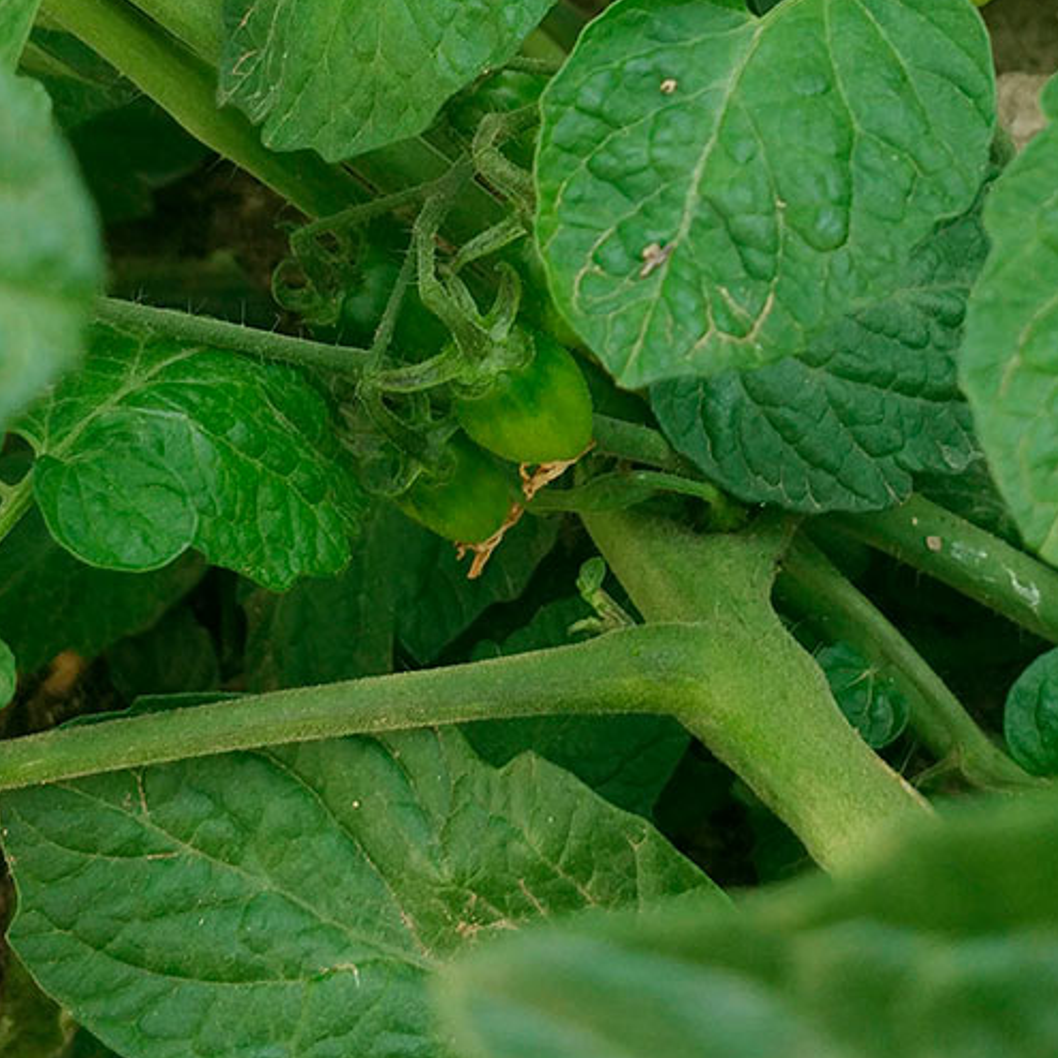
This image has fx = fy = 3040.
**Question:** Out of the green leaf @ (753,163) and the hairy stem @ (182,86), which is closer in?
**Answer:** the green leaf

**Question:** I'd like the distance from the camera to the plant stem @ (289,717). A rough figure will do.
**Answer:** approximately 43 cm

